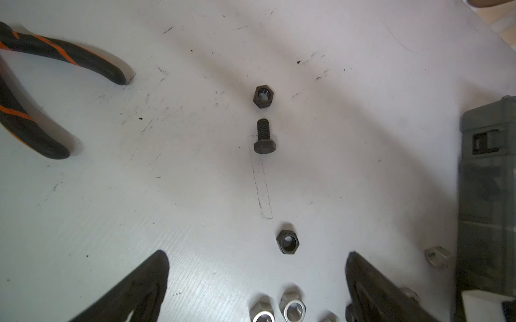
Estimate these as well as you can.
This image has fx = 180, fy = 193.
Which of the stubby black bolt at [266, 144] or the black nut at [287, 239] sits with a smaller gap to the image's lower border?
The black nut
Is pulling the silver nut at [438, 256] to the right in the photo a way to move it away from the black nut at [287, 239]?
Yes
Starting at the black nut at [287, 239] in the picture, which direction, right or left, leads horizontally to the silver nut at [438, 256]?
Right
